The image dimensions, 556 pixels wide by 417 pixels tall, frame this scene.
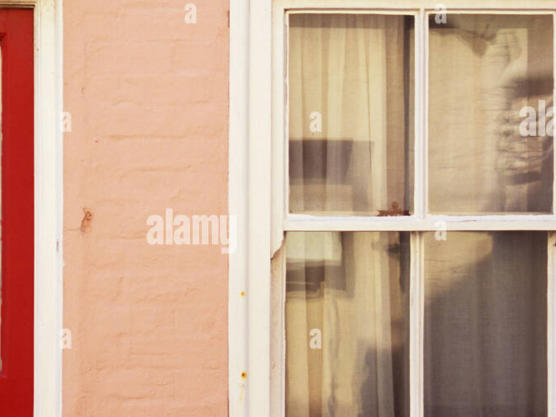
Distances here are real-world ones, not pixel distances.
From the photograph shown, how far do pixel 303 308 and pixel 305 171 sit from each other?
19.6 inches

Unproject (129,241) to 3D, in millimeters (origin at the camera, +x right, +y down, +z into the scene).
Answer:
(-516, 114, 3030)

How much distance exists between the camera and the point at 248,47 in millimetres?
3126

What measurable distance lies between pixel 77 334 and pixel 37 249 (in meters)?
0.33

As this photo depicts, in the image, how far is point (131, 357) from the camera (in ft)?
9.86

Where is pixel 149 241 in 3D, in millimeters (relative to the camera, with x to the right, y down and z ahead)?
(-446, 114, 3035)

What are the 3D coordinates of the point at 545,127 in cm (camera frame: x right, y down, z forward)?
(95, -29, 329)

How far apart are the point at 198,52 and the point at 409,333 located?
4.10 feet

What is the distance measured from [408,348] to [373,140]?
2.50 feet

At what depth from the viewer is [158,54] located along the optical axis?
3.09 meters

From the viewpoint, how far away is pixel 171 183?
10.0ft

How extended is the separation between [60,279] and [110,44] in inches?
32.9

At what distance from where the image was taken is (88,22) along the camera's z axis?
3061 mm

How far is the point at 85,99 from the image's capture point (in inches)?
120

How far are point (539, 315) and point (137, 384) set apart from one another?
147 centimetres

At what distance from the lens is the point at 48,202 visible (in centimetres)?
302

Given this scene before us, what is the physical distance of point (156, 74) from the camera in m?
3.08

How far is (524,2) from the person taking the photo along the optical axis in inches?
129
